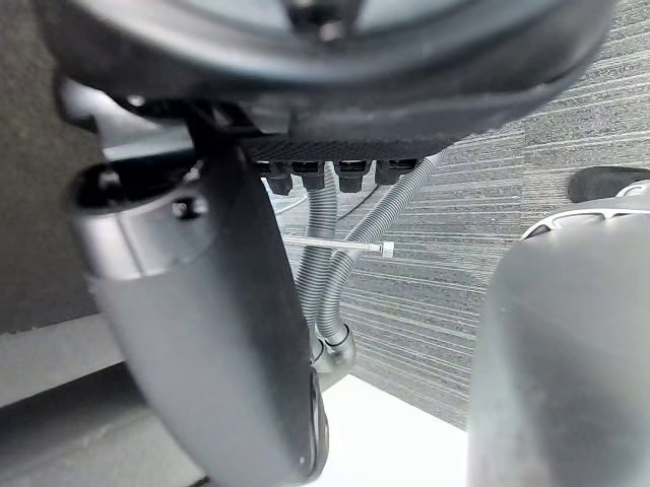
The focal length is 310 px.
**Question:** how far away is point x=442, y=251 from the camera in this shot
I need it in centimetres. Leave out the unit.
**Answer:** 69.3

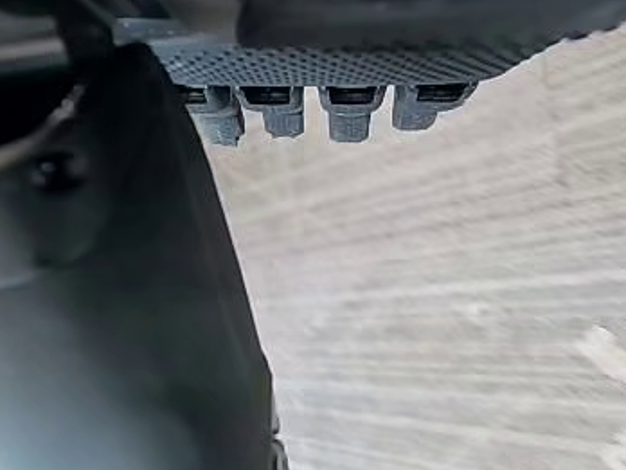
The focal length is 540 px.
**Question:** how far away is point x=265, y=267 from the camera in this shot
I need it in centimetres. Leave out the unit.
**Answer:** 100.0

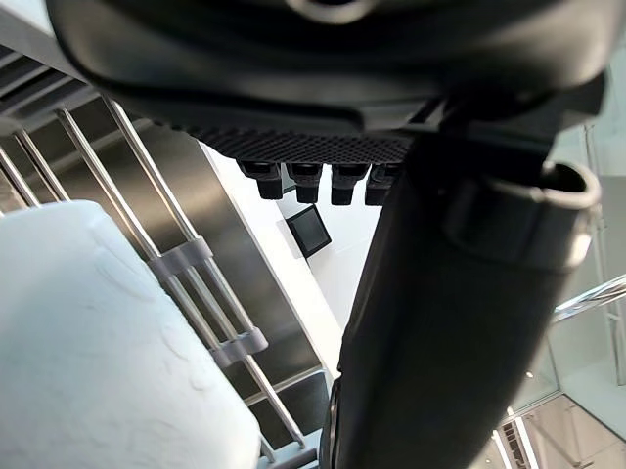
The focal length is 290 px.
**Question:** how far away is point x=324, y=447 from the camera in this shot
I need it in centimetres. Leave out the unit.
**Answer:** 10.1

